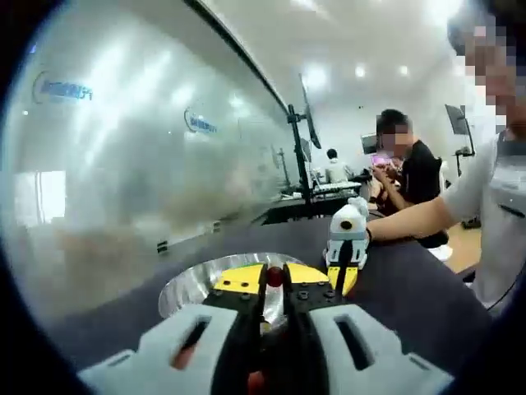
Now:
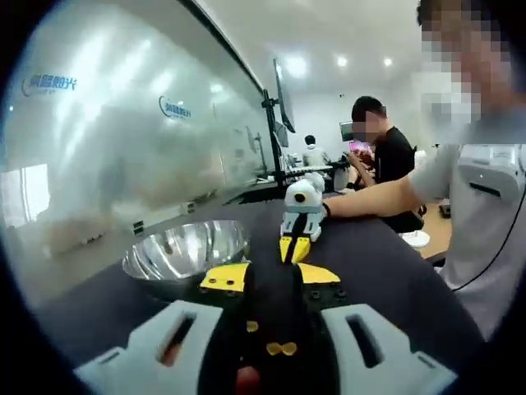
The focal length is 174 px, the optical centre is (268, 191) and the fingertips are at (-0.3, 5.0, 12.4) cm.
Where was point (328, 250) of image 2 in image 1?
[372, 276]
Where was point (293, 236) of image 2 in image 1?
[341, 266]
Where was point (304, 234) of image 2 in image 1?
[352, 263]
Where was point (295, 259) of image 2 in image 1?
[345, 290]
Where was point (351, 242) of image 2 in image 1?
[394, 267]
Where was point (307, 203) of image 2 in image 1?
[353, 230]
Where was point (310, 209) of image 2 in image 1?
[355, 236]
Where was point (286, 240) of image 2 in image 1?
[334, 271]
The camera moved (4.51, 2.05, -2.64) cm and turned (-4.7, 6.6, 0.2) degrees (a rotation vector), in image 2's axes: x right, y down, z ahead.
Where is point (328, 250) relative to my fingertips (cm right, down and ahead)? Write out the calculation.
Same point in image 1: (372, 276)
Lens distortion: too large to triangulate
Estimated depth ≈ 31.3 cm
Right of the camera ≈ 11.8 cm
Down from the camera ≈ 11.5 cm
From the fingertips = (right, down, depth) - fingertips = (11.8, 11.5, 31.3) - (-0.3, 5.0, 12.4) = (12.1, 6.5, 18.9) cm
Between the fingers? no
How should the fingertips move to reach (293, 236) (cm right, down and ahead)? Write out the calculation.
Same point in image 1: (341, 266)
Lens distortion: too large to triangulate
Estimated depth ≈ 34.6 cm
Right of the camera ≈ 5.2 cm
Down from the camera ≈ 9.2 cm
From the fingertips = (right, down, depth) - fingertips = (5.2, 9.2, 34.6) - (-0.3, 5.0, 12.4) = (5.5, 4.2, 22.2) cm
Between the fingers? no
